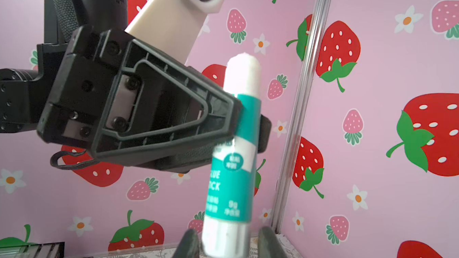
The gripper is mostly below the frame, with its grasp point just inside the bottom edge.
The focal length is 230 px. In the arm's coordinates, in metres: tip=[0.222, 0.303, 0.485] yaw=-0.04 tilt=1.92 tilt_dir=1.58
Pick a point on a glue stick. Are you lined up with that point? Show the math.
Glue stick: pixel (235, 158)
Where the gripper would land if lowered vertically: (228, 242)
Gap right in the picture ≈ -0.001 m
Gap up in the picture ≈ 0.008 m
Picture right, in the arm's axes = (cos(yaw), sin(yaw)) = (cos(-0.04), sin(-0.04)) = (0.999, -0.040)
Picture up, in the arm's axes = (-sin(yaw), cos(yaw)) = (0.040, 0.999)
Move = gap right × picture right + gap up × picture up = -0.001 × (0.999, -0.040) + 0.008 × (0.040, 0.999) = (-0.001, 0.008) m
Goal = tip + move = (0.222, 0.303) + (-0.001, 0.008) = (0.221, 0.311) m
Distance to move = √((-0.001)² + 0.008²) = 0.008 m
Lined up (within 0.02 m)? 0.008 < 0.02, so yes
